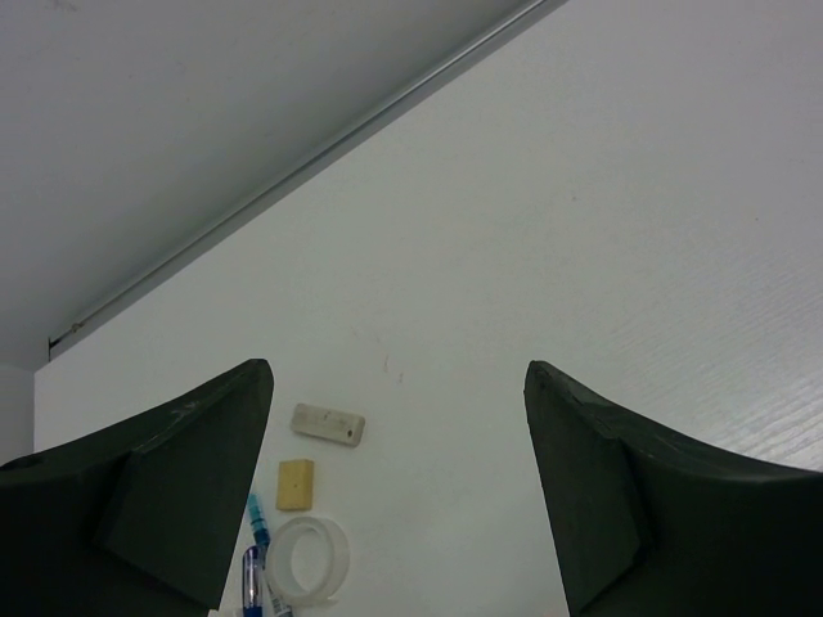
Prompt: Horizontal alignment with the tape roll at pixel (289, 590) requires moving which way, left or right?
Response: left

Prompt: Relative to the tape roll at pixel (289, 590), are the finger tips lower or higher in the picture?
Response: higher

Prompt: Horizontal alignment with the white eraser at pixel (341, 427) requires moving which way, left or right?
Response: left

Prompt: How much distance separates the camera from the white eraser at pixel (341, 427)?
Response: 34.7 centimeters

